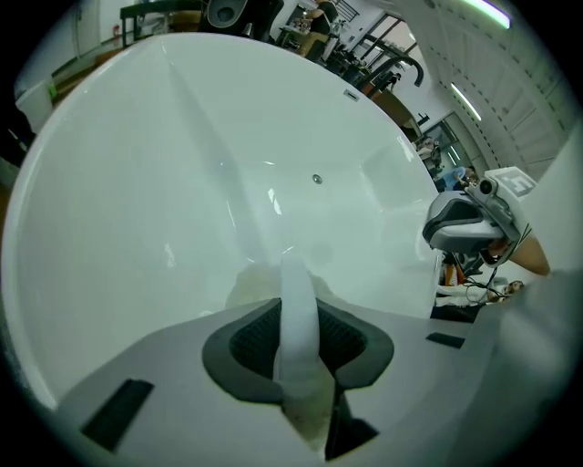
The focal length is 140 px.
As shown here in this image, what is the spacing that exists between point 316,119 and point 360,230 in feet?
2.18

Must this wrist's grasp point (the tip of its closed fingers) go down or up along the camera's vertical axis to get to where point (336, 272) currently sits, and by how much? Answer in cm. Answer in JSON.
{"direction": "down", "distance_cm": 14.7}

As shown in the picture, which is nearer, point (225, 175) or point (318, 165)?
point (225, 175)

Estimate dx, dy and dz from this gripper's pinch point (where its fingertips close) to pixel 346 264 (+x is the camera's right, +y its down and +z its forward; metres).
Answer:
(0.279, 0.118, 0.589)

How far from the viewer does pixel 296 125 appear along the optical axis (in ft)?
1.65

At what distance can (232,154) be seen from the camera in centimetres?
49.5

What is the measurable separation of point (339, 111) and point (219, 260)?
0.80m

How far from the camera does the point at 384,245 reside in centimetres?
88.5

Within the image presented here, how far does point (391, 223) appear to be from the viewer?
927 millimetres

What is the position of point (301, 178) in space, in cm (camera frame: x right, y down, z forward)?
(4.8, -28.6, 70.6)

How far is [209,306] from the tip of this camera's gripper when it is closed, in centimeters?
40.1

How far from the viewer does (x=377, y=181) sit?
97.6 cm

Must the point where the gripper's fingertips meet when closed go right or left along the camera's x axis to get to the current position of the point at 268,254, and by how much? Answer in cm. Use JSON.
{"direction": "left", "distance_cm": 10.1}

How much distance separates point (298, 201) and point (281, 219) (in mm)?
142

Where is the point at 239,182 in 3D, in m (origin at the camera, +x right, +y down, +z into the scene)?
(-0.218, -0.199, 0.520)

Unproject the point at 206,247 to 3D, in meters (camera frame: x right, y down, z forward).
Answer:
(-0.264, 0.048, 0.379)

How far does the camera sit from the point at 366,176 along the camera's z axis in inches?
39.77

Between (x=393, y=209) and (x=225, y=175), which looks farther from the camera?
(x=393, y=209)

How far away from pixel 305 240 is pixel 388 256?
2.261ft

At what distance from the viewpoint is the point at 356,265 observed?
73.1 centimetres

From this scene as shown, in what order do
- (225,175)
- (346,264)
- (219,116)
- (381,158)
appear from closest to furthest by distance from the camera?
(219,116), (225,175), (346,264), (381,158)

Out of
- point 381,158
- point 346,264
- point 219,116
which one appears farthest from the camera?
point 381,158

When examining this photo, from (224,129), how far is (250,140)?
117 mm

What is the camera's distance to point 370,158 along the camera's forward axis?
3.122 feet

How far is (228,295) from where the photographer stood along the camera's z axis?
1.299 ft

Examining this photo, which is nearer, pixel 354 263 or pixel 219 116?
pixel 219 116

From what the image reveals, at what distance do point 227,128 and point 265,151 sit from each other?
0.666ft
